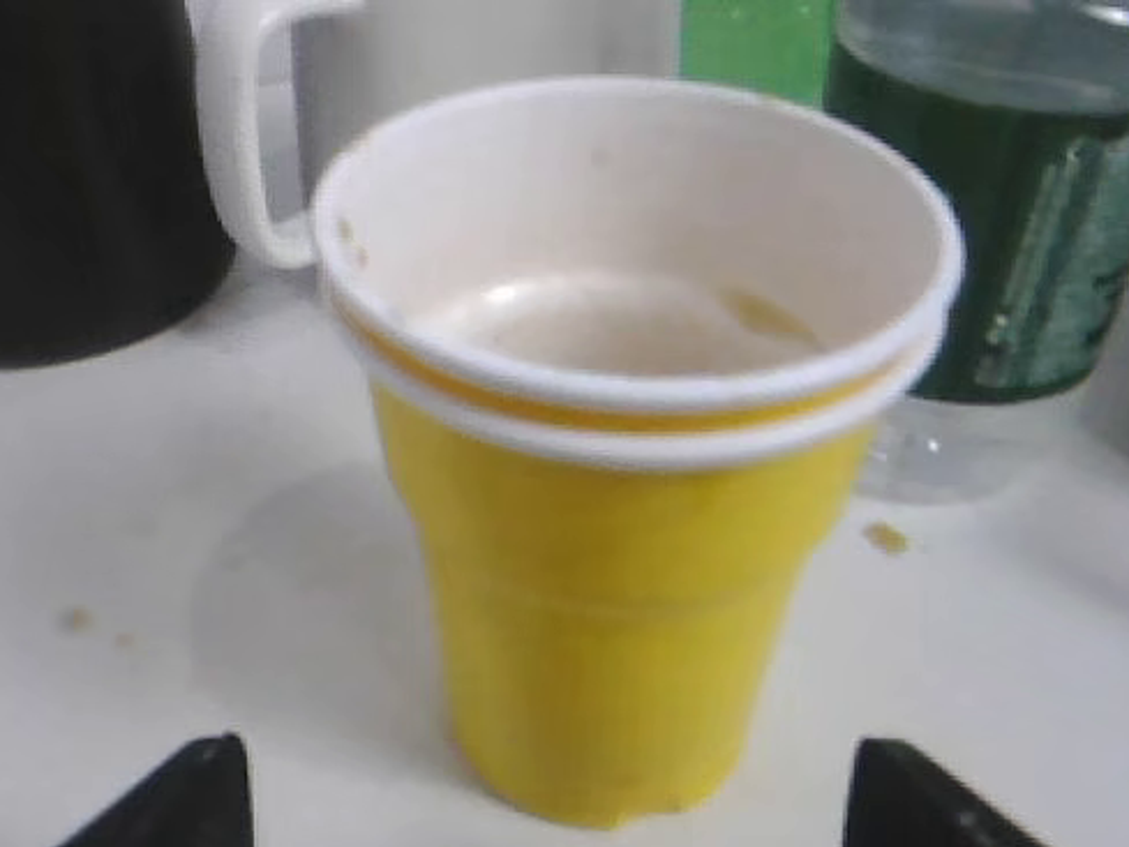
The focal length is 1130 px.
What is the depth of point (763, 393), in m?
0.11
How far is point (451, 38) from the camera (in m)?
0.22
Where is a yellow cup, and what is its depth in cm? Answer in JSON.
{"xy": [638, 462], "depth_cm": 10.8}
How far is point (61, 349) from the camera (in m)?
0.25
